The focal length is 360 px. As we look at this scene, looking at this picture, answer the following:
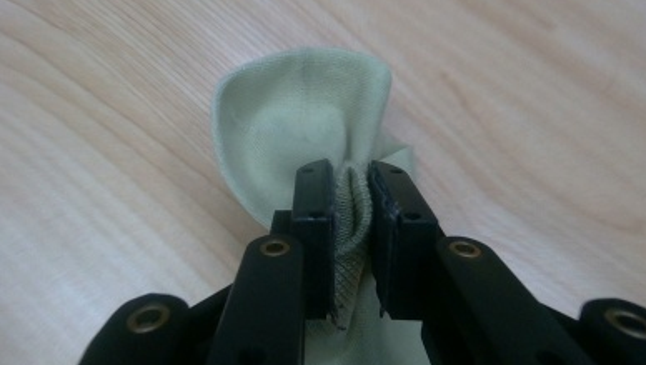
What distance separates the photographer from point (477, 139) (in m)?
0.148

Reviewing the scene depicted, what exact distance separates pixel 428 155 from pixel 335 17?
0.074 metres

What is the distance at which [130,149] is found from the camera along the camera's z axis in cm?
13.3

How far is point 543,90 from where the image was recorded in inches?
6.26

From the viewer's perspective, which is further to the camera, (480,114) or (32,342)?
(480,114)

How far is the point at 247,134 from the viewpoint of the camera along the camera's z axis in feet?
0.349

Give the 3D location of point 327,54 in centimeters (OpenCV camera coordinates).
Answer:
(0.1, -3.6, 10.1)

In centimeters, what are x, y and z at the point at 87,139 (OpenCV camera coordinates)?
(-8.8, -1.6, 13.2)

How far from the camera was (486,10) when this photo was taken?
0.170m

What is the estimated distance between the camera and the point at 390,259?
0.259ft

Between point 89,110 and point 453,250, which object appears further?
point 89,110

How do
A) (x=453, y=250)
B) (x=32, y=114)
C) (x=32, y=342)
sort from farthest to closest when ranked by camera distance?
(x=32, y=114) > (x=32, y=342) > (x=453, y=250)

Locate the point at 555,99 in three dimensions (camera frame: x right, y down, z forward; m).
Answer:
(0.101, -0.036, 0.159)

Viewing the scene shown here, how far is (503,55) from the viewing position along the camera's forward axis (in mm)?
163

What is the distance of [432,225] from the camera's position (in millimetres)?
75

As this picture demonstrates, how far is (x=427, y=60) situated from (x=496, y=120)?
3.9cm

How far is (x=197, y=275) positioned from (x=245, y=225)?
2.3cm

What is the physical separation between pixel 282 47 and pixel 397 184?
0.303ft

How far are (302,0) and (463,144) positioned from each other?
0.094 m

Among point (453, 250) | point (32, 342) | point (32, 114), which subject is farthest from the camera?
point (32, 114)

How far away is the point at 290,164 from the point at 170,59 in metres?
0.082

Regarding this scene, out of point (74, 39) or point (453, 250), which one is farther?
point (74, 39)

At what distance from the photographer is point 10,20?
0.143 meters
